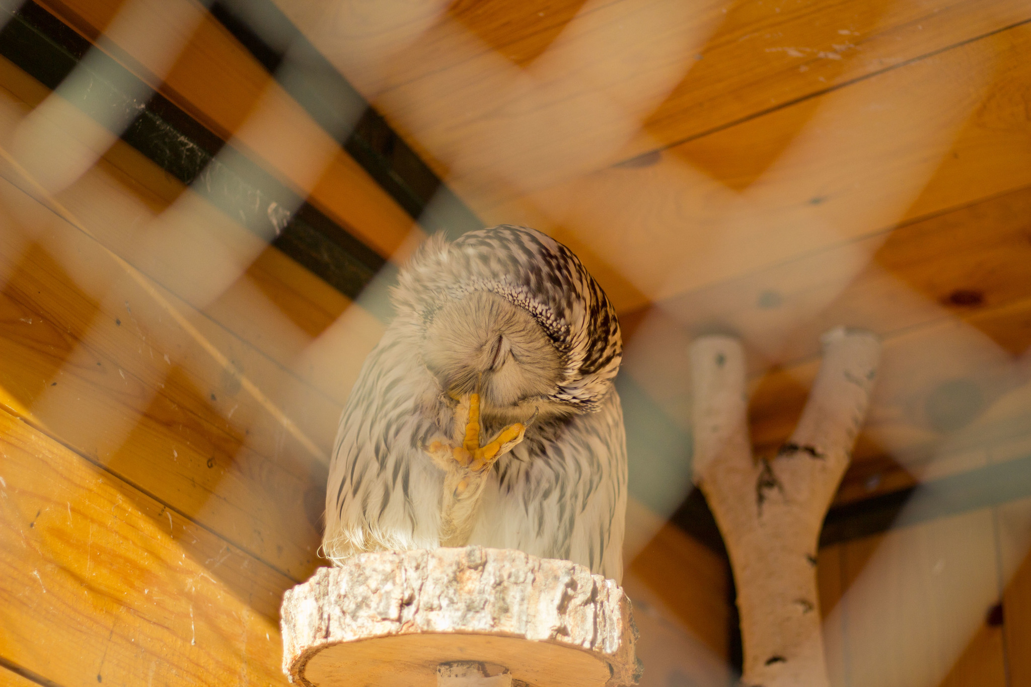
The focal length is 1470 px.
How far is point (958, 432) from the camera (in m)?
1.616
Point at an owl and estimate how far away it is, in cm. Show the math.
Location: (487, 410)
Edge pixels: (446, 543), (536, 231)
Apparent size = √((536 − 446)² + (543 − 231)²) = 325 px
Physical size ≈ 25.0 cm
Distance from the camera = focal length × physical size / apparent size = 1470 × 25.0 / 325 = 113.1 cm
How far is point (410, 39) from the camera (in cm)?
122.5
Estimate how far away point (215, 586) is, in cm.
114.3
